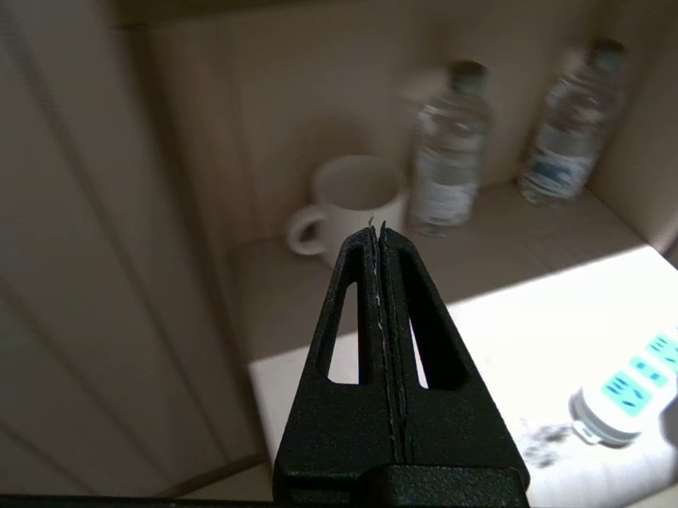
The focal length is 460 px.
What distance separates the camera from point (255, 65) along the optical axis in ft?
1.251

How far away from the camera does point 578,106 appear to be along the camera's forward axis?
18.64 inches

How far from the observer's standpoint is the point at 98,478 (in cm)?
79.6

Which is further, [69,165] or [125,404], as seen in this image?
[125,404]

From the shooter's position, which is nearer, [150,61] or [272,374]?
[150,61]

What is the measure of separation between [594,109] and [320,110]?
0.283 m

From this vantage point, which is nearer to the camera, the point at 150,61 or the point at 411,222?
the point at 150,61

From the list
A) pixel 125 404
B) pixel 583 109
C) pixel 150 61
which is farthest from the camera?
pixel 125 404

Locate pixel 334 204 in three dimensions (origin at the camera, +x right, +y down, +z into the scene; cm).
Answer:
(-0.5, -4.5, 42.9)

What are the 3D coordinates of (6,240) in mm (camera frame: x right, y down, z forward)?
(-311, -13, 422)

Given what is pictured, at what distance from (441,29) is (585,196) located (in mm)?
299

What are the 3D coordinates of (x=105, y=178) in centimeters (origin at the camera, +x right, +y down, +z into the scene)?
(-21.4, -6.9, 41.7)

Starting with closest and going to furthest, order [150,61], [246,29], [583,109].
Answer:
[150,61]
[246,29]
[583,109]

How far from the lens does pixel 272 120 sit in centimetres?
42.2

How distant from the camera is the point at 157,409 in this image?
71.0cm

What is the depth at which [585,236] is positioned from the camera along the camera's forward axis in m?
0.534

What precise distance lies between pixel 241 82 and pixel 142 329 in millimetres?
348

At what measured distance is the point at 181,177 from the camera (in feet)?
0.837

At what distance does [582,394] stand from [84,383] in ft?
1.939

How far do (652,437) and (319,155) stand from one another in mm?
393

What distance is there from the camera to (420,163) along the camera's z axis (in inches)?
18.44

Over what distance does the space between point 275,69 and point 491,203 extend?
1.054 ft

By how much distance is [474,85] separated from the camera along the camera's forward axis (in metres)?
0.412
